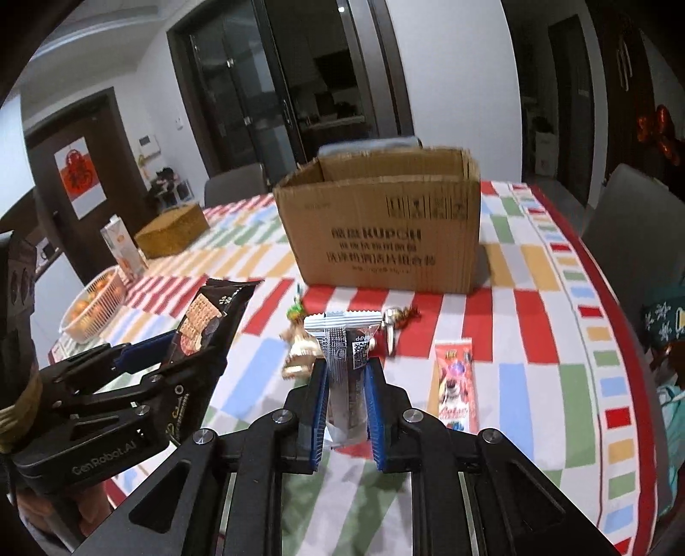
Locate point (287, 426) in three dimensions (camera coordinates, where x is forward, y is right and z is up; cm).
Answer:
(7.2, -1.8, -4.0)

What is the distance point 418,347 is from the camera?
0.881 ft

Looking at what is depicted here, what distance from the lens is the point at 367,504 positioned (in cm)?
15.9

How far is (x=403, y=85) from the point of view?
101.1cm

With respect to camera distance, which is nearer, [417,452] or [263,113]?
[417,452]

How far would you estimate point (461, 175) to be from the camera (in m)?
0.330

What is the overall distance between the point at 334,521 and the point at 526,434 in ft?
0.581

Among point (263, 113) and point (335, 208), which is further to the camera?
point (263, 113)

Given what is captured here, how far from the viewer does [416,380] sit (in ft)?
0.787

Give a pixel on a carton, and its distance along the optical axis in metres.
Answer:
(122,252), 0.551 metres

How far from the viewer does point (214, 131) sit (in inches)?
62.87

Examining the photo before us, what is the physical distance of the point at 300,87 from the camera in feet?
9.558

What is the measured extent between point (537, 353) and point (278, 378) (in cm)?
28.3

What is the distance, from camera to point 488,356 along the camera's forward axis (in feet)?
0.782

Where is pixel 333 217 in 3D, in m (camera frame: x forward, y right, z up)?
(0.289, -0.015, 0.086)

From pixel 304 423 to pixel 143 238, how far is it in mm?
895

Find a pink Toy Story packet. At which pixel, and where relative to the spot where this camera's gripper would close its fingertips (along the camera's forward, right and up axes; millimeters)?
(456, 385), offset (84, 98, -46)

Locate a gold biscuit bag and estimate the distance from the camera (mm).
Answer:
(302, 351), 250 mm

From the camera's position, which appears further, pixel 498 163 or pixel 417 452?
pixel 498 163

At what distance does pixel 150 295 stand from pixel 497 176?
1.599 meters
